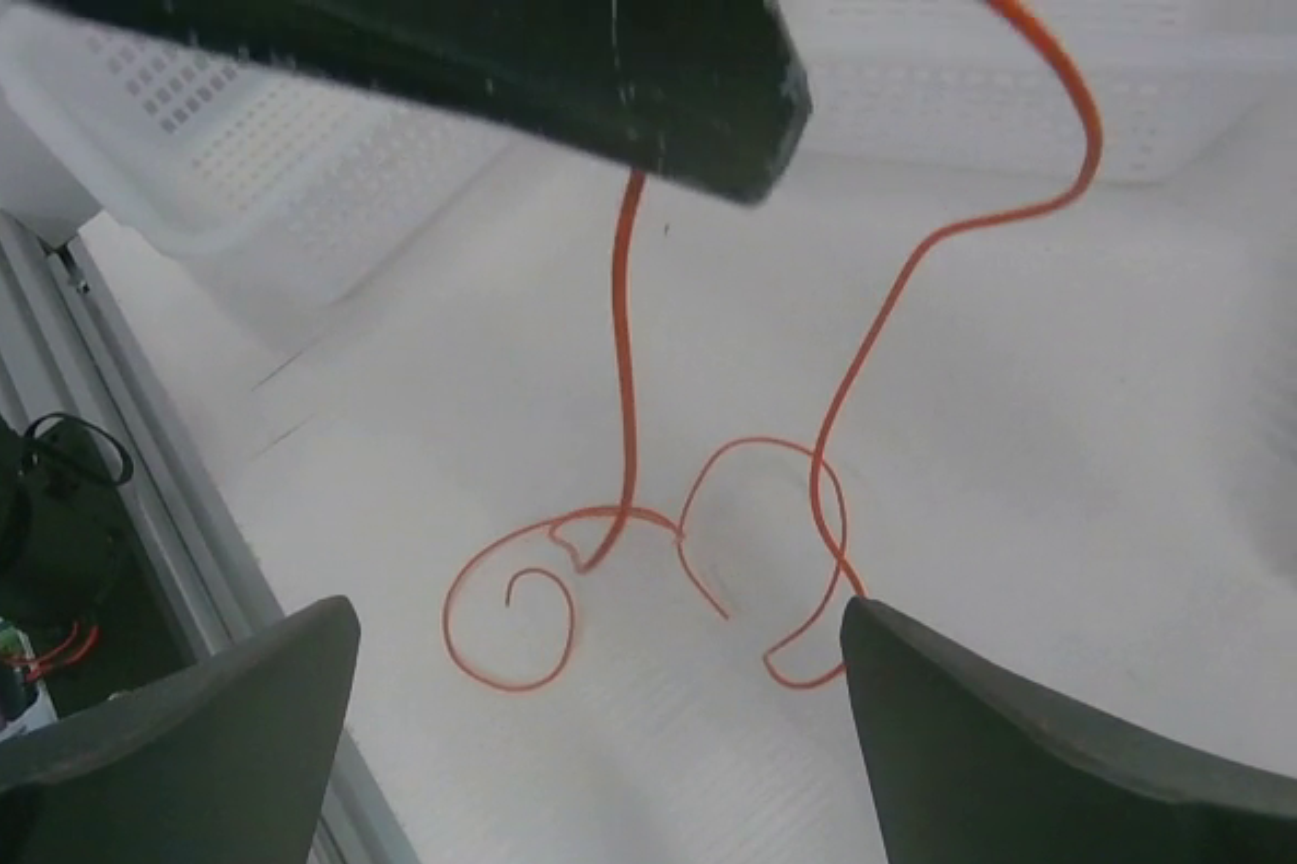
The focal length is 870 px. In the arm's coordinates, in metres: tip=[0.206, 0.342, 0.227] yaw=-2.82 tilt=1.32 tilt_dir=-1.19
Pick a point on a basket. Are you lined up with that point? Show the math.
Basket: at (278, 208)
Where the gripper would land if lowered vertically: (737, 785)
Error right in the image ~ -0.179 m
Error up in the image ~ 0.238 m
Image right, in the arm's axes = (cos(yaw), sin(yaw)) = (cos(-2.82), sin(-2.82)) = (-0.949, -0.316)
Image up, in the arm's axes = (-sin(yaw), cos(yaw)) = (0.316, -0.949)
Move = error right * image right + error up * image up = -0.179 * (-0.949, -0.316) + 0.238 * (0.316, -0.949) = (0.245, -0.169) m
New position = tip + move = (0.206, 0.342) + (0.245, -0.169) = (0.451, 0.173) m
Distance to move = sqrt(0.245**2 + (-0.169)**2) = 0.298 m
Lined up (within 0.02 m)? 0.298 >= 0.02, so no
